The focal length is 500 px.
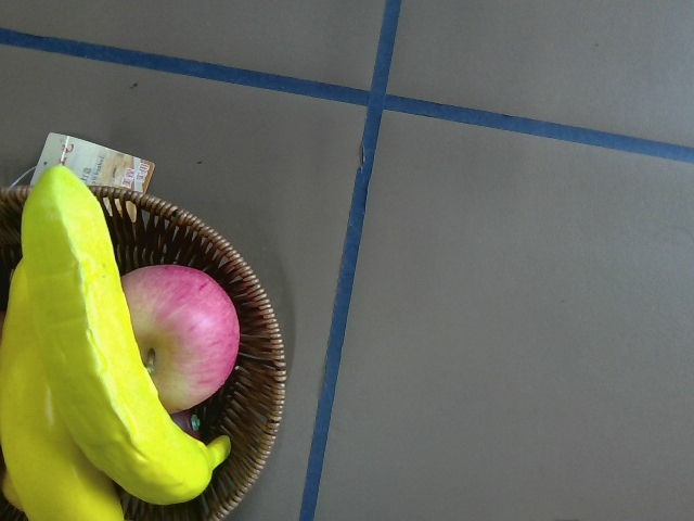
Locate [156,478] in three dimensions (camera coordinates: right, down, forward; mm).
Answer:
(-91, 104, 238)

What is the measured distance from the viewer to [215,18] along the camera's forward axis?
327 millimetres

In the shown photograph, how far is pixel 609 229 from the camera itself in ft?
1.12

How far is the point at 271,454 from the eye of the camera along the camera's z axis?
1.142 ft

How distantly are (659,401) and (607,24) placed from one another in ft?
0.85

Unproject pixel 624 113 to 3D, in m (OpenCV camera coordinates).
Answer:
(0.185, -0.098, 0.336)

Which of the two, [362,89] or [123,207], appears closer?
[123,207]

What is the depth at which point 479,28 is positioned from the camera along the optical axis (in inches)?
13.02

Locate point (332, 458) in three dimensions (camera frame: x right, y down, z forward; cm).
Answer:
(-1.1, 13.9, 34.9)

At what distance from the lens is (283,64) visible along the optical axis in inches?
12.99

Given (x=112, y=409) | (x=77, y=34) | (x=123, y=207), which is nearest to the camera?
(x=112, y=409)

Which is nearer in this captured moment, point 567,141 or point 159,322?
point 159,322

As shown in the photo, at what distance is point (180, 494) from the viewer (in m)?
0.25

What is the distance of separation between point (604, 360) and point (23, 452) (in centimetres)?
35.1

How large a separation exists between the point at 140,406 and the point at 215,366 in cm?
4.7

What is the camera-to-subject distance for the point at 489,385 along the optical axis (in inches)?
13.69

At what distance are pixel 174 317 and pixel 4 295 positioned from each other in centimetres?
14.3

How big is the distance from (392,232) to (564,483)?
0.21 meters

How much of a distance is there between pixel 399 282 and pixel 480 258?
5.8 centimetres

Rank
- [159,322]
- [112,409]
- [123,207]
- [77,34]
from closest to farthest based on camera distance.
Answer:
[112,409], [159,322], [123,207], [77,34]

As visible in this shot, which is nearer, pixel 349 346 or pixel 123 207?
pixel 123 207

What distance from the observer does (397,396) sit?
34.7cm

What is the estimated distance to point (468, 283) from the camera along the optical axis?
34.2 cm
